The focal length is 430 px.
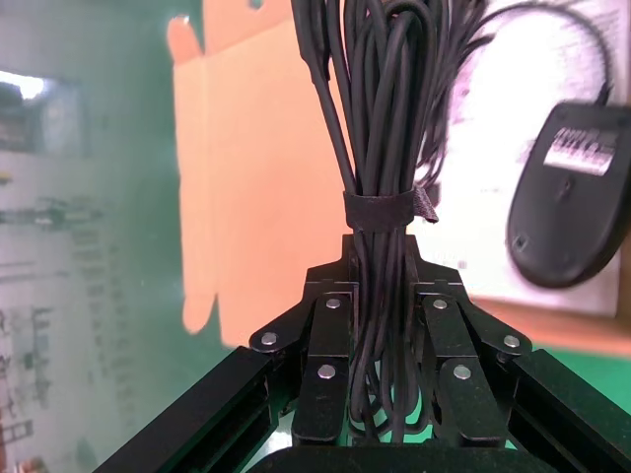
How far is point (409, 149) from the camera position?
127mm

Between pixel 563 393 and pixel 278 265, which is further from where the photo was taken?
pixel 278 265

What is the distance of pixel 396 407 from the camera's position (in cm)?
14.7

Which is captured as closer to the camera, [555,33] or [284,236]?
[555,33]

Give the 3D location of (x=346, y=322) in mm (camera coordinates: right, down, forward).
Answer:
(8, 23, 113)

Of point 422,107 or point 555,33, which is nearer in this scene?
point 422,107

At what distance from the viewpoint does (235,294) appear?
49.3 cm

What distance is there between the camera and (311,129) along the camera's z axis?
37.6 cm

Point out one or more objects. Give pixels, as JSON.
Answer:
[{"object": "data cable", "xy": [381, 137]}]

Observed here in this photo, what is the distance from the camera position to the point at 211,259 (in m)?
0.520

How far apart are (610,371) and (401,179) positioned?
0.648 feet

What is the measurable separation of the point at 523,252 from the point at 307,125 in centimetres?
21.7

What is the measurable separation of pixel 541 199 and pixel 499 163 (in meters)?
0.041

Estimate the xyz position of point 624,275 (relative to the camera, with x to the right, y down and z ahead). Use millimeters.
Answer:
(170, 21, 219)

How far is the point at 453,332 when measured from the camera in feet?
0.346

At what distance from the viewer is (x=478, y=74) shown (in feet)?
0.871

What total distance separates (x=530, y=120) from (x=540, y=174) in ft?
0.125

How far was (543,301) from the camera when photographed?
0.250 metres
